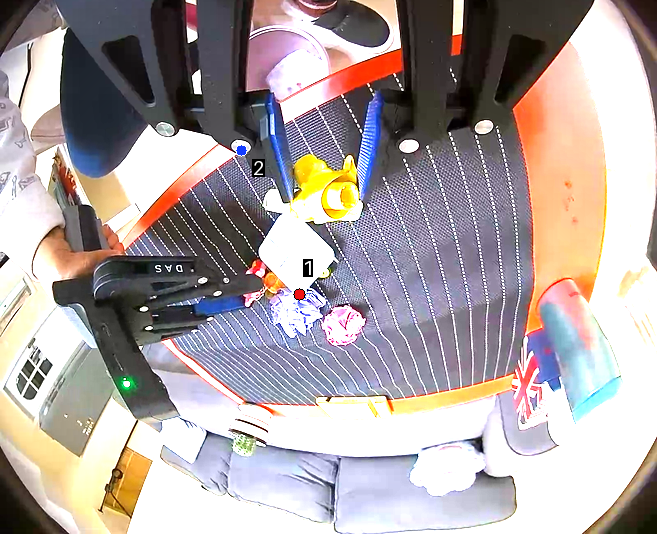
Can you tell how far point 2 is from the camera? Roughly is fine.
0.08m
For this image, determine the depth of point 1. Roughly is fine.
0.23m
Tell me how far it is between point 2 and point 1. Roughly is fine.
0.17m
